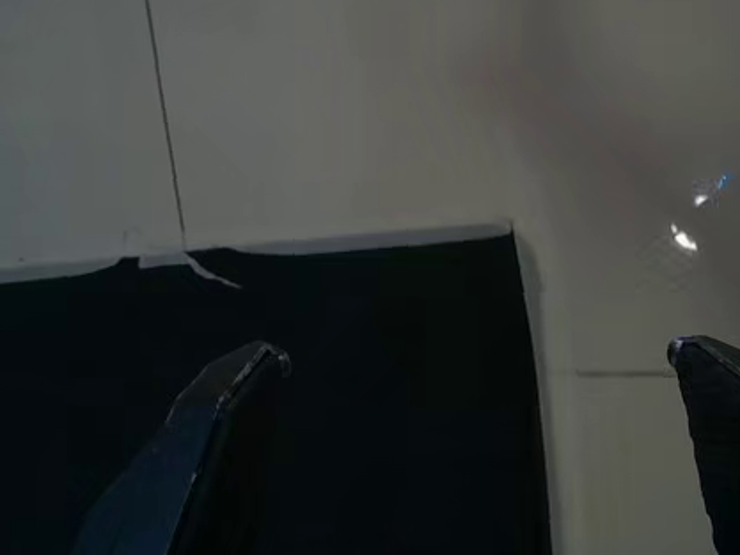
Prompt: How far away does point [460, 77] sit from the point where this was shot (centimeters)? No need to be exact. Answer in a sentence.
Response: That's 62 cm.

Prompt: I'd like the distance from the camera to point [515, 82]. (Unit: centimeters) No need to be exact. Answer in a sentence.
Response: It's about 61 cm away.

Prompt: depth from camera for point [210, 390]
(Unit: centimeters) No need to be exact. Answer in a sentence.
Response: That's 9 cm.

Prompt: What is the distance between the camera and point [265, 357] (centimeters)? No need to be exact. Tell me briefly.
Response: Looks like 10 cm.

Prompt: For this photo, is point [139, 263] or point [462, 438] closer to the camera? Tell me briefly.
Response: Point [462, 438].

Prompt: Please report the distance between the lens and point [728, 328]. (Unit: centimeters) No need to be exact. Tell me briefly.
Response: Around 59 cm.

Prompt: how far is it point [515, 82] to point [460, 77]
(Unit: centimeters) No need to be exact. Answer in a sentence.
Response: I'd say 5 cm.

